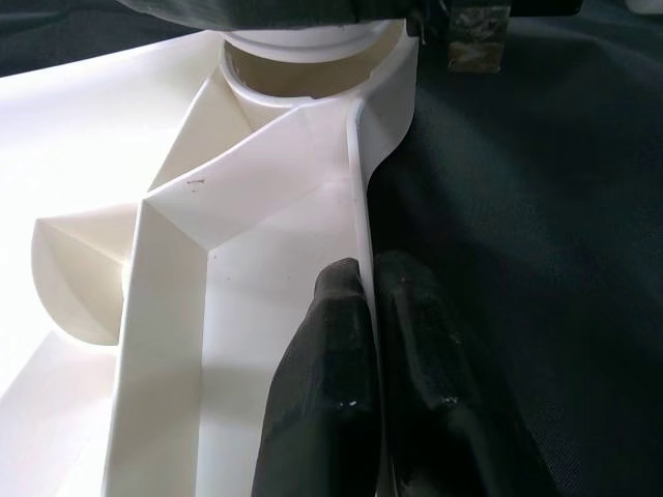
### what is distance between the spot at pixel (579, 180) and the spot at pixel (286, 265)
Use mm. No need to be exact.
109mm

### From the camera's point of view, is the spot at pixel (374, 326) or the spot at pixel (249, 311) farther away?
the spot at pixel (249, 311)

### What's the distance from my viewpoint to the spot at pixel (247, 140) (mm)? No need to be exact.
129mm

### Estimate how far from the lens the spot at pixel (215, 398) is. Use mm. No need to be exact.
132mm

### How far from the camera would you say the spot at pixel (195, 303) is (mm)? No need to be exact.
147mm

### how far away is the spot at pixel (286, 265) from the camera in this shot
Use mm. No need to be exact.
148mm

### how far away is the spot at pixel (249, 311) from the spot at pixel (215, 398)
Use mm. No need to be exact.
30mm

